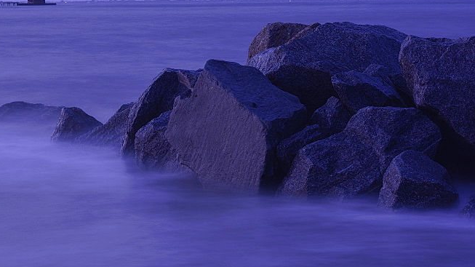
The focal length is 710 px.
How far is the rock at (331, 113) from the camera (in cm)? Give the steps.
Endpoints: (312, 123), (339, 99)
Physical size: about 29.3 cm
Size in pixels = sqrt((339 - 312)^2 + (123 - 99)^2) = 36 px
Depth = focal length * physical size / size in pixels = 710 * 29.3 / 36 = 577.9 cm
